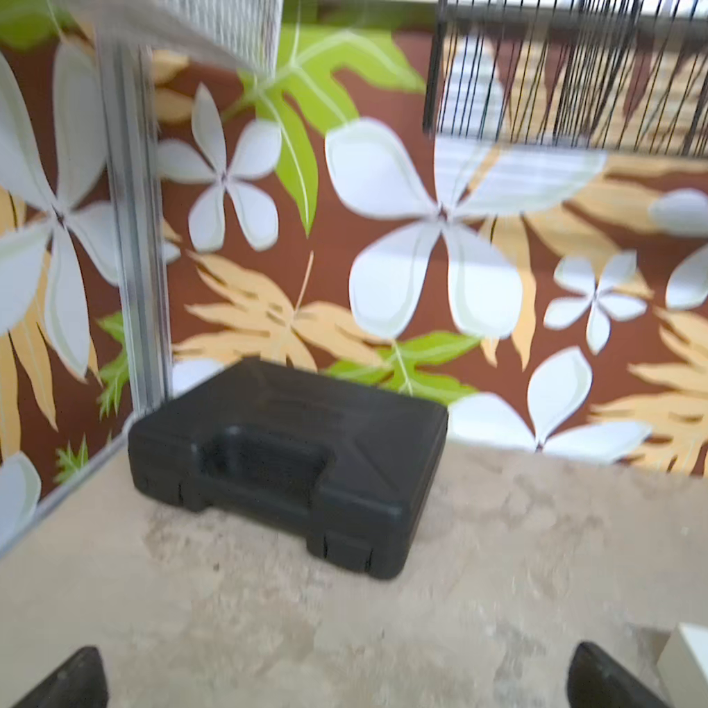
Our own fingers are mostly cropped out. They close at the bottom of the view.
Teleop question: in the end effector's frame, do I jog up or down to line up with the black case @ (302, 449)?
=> down
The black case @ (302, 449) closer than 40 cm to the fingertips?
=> yes
